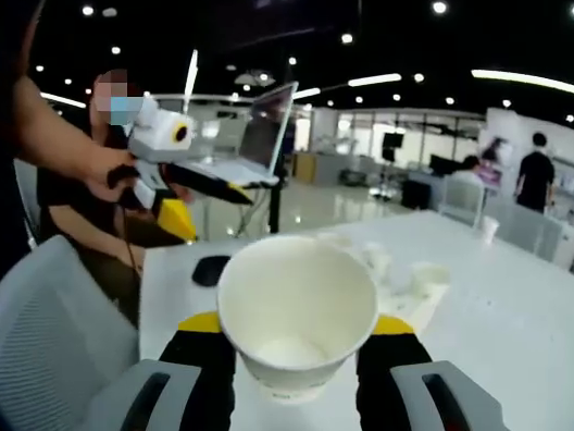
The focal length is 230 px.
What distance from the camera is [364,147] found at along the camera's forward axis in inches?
211.48

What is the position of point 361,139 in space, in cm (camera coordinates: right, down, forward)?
(187.3, -190.6, 535.6)

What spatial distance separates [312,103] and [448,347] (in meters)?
6.231

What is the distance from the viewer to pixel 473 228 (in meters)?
0.796

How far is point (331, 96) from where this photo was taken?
17.740 ft

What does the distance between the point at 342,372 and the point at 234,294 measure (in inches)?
8.64

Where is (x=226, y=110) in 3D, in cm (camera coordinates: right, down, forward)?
(-158.4, -271.8, 538.3)

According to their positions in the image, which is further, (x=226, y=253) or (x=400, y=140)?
(x=400, y=140)

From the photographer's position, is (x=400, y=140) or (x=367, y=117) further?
(x=367, y=117)

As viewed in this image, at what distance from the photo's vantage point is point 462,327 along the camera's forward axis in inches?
10.52

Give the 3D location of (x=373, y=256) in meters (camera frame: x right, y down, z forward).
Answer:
(0.144, 0.069, 0.361)

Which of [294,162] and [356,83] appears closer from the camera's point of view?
[356,83]

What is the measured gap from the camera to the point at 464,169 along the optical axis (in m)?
1.805

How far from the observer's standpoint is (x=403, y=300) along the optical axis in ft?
0.880

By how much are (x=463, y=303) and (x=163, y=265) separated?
0.605 meters

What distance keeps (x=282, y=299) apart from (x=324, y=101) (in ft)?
20.575

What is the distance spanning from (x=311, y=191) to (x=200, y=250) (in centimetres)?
437.3

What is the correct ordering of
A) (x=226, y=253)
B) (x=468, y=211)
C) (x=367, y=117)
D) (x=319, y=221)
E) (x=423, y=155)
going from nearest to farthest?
(x=226, y=253)
(x=468, y=211)
(x=319, y=221)
(x=423, y=155)
(x=367, y=117)

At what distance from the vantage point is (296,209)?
356.2 centimetres

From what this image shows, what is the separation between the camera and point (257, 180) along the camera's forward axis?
52.0 centimetres

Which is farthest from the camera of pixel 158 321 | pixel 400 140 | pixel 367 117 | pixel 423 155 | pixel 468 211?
pixel 367 117

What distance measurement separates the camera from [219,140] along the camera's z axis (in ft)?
18.068

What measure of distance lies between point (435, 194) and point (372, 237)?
3658 mm
